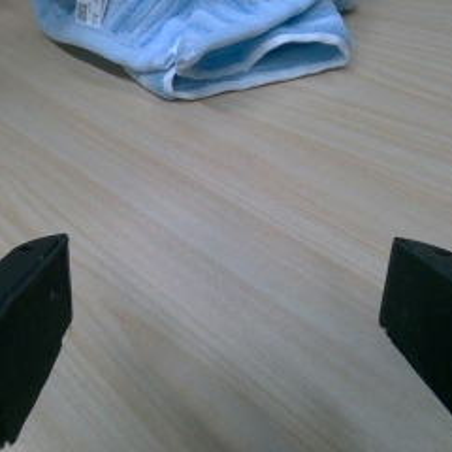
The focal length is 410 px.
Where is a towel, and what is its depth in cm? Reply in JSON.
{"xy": [198, 49], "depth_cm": 19.5}
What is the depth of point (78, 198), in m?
0.182
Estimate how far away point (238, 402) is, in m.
0.123
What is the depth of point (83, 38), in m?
0.233
